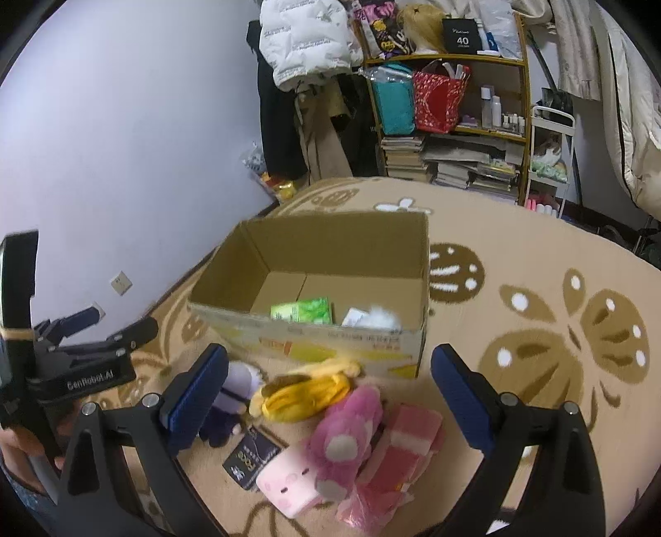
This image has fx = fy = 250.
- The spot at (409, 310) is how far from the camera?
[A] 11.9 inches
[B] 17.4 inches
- A
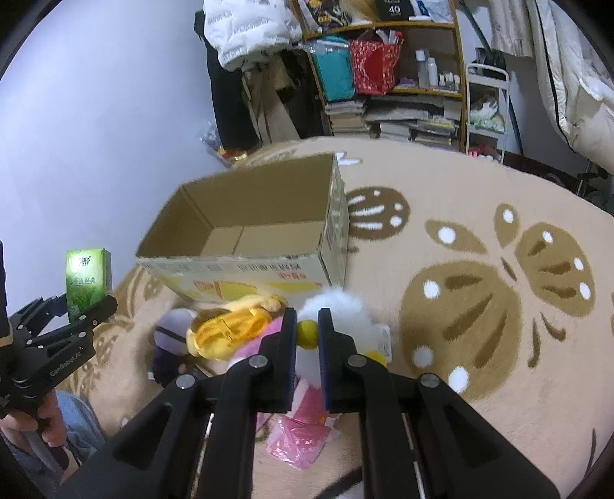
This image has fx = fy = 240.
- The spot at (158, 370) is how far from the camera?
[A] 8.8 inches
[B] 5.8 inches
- A
